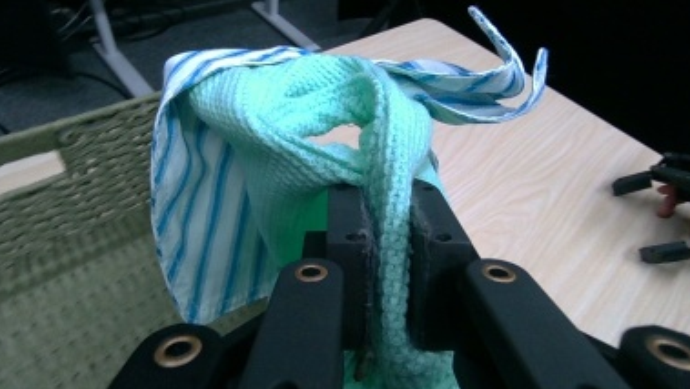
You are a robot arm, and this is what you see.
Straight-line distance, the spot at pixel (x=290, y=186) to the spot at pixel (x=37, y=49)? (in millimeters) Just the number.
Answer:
1633
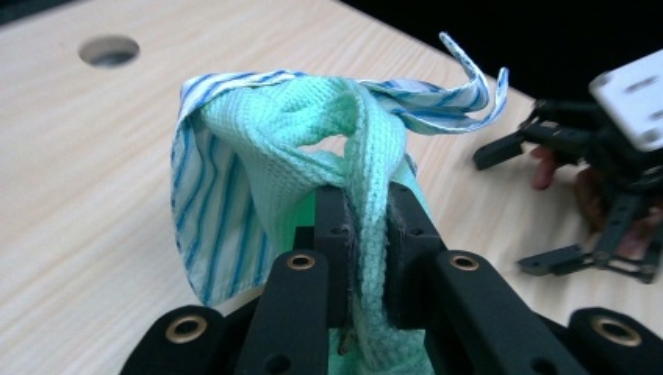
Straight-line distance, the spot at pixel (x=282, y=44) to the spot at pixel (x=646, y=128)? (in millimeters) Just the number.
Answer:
307
